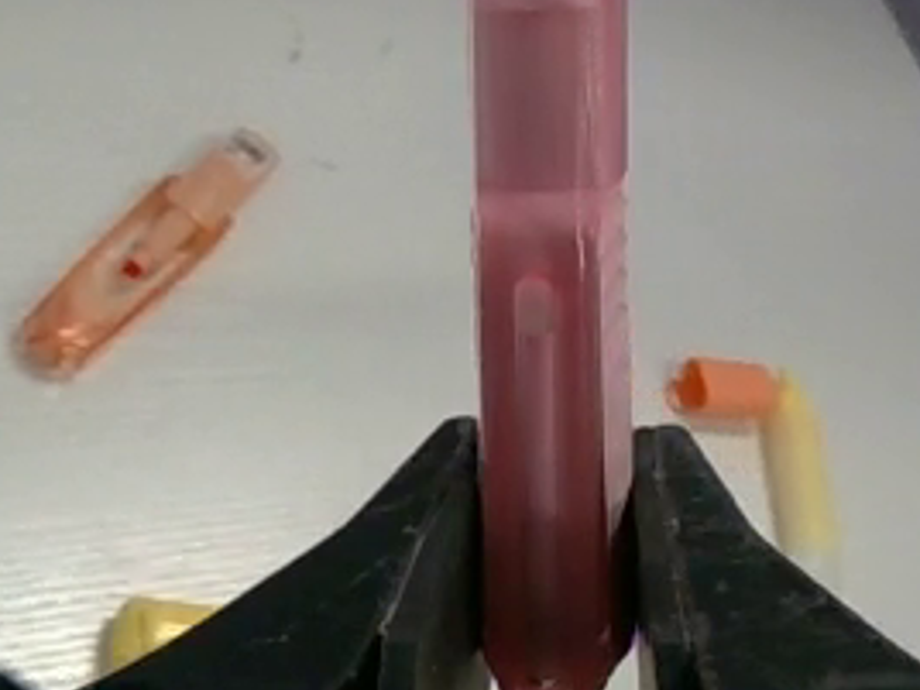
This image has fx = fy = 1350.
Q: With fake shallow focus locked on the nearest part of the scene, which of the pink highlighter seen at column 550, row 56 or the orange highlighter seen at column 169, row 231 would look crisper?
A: the pink highlighter
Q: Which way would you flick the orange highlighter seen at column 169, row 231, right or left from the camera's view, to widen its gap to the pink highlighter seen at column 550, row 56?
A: left
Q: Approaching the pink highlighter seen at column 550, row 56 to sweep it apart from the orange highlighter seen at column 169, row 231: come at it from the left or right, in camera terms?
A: left
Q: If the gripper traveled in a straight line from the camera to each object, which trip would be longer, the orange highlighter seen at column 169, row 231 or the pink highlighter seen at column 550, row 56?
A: the orange highlighter
